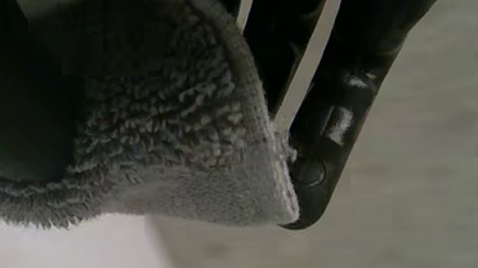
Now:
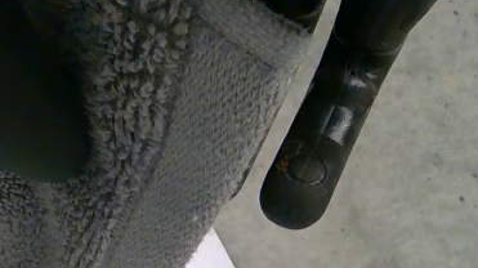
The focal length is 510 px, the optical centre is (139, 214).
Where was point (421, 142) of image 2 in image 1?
[380, 237]
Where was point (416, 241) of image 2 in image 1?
out of view
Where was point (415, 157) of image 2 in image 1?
[374, 251]
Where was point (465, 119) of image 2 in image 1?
[419, 219]
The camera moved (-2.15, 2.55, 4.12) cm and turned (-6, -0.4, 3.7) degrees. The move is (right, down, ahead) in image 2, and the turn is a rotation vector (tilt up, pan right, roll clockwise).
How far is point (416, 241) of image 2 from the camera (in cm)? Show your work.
In image 1: out of view, so can't triangulate
Depth ≈ 56.7 cm
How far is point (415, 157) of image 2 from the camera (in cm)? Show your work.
In image 1: (374, 251)
Lens distortion: small
Without the rotation = (374, 251) rotated by (6, 0.4, -3.7) degrees = (378, 182)
Disparity in x = 378 - 415 = -37 px
Pixels from centre = 378 - 139 = 239 px
Depth = (focal length * move right - pixels from centre * move ahead) / disparity = (510 * (-2.15) - 239 * 4.12) / (-37) = (-1096.5 - 984.68) / (-37) = -2081.18 / (-37) = 56.2 cm
